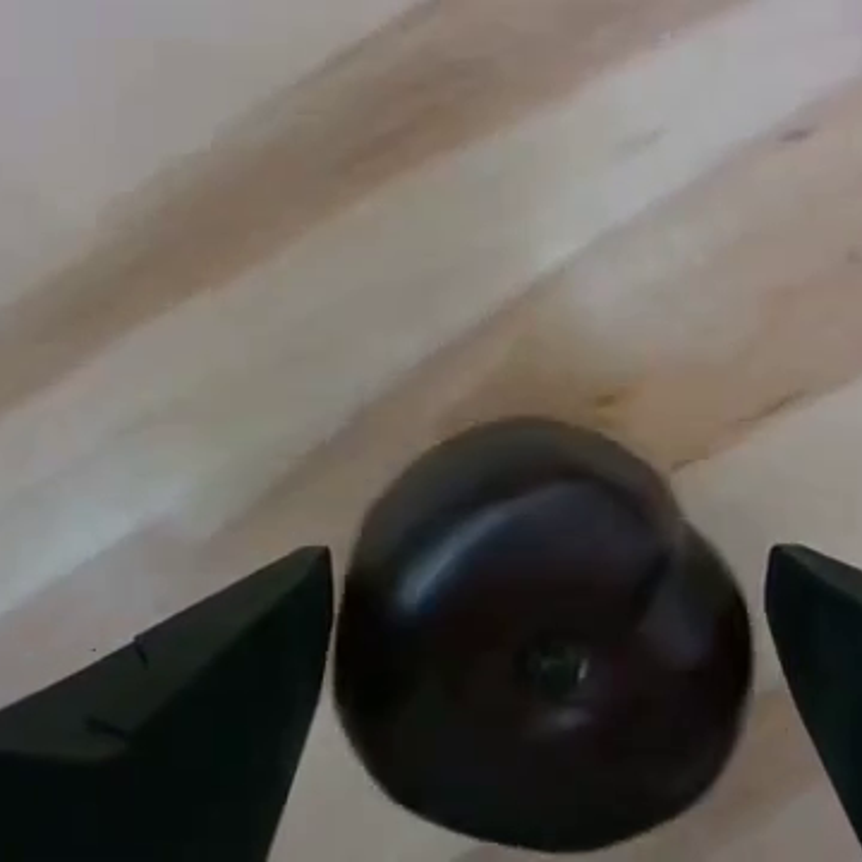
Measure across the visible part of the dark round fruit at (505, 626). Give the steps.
Real size: about 5.3 cm
Edges: (345, 587), (747, 687)
Size in the image = sqrt((747 - 345)^2 + (687 - 587)^2) = 414 px
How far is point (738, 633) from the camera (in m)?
0.099
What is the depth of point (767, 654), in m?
0.145
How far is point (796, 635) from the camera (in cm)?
9.9
